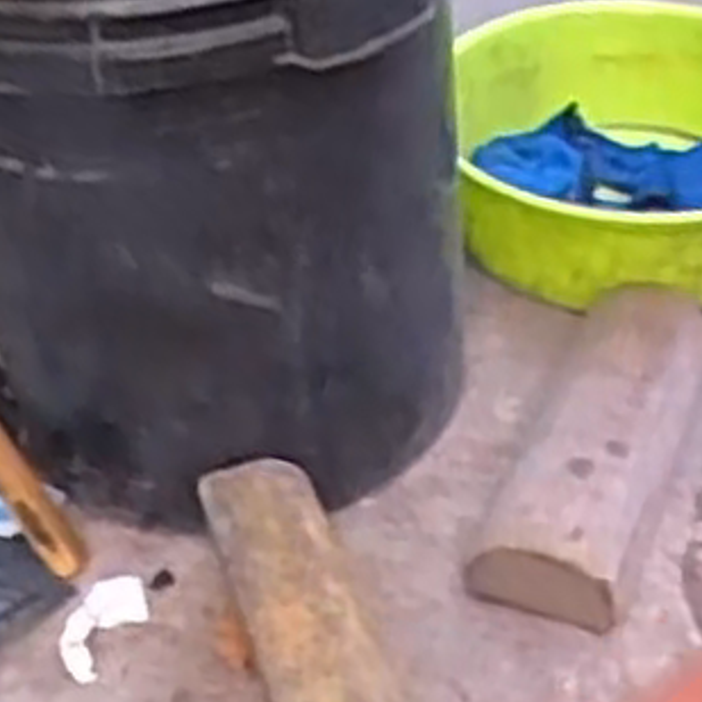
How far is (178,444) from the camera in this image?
980mm

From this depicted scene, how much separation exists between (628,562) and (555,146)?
1.580 feet

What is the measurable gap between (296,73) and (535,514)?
0.297 metres

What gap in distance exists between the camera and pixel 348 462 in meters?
1.012

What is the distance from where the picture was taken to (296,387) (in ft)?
3.158

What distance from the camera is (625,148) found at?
1336 millimetres

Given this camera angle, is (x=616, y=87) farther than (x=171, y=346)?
Yes

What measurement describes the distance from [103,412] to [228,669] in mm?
171

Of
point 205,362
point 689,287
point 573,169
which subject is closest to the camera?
point 205,362

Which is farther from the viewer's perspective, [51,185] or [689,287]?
[689,287]

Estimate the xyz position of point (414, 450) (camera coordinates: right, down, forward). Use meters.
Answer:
(0.042, 0.066, 1.042)

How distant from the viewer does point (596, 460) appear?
0.973m

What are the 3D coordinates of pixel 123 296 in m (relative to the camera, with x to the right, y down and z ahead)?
(-0.126, -0.031, 0.896)

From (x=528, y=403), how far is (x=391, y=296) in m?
0.180

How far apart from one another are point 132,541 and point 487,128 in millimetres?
529

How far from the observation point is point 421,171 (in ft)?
3.098

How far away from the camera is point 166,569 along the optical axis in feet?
3.307

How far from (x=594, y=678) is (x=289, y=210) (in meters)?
0.322

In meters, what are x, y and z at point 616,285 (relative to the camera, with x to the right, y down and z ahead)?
(0.193, -0.048, 1.135)

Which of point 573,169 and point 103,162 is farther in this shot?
point 573,169

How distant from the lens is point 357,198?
906 mm

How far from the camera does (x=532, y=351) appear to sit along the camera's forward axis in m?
1.169

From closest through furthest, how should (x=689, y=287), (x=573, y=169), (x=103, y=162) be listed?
(x=103, y=162), (x=689, y=287), (x=573, y=169)
